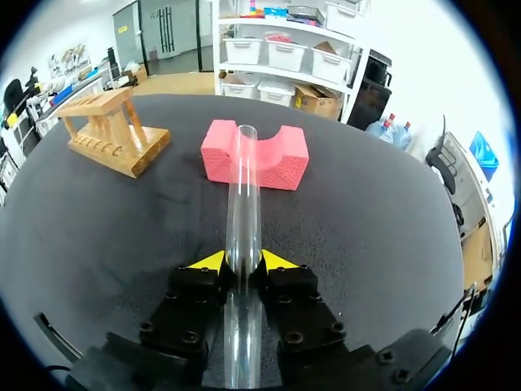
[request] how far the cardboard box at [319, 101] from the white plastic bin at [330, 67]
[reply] 30.2 cm
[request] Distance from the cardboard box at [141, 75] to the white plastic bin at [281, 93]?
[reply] 350.9 cm
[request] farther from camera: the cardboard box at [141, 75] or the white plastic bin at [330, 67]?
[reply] the cardboard box
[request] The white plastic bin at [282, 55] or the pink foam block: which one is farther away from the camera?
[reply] the white plastic bin
